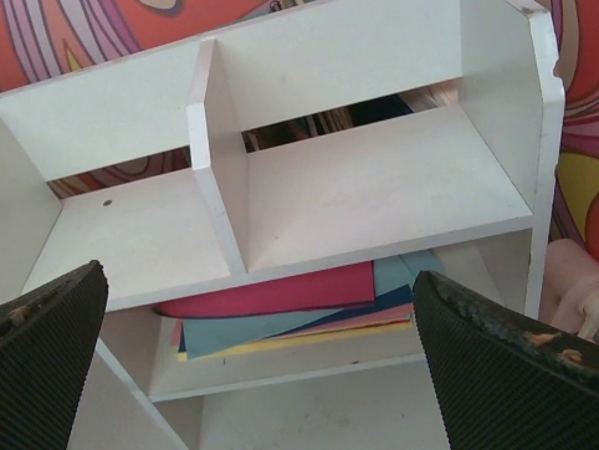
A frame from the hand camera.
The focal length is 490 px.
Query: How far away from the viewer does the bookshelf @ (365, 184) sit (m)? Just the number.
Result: 0.368
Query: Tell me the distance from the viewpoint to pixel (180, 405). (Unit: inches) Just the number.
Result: 19.0
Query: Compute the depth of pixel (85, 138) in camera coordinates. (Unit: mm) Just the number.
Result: 401
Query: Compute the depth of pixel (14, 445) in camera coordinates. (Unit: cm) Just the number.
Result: 9.3
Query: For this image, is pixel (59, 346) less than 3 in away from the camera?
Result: no
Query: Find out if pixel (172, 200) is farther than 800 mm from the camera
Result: no
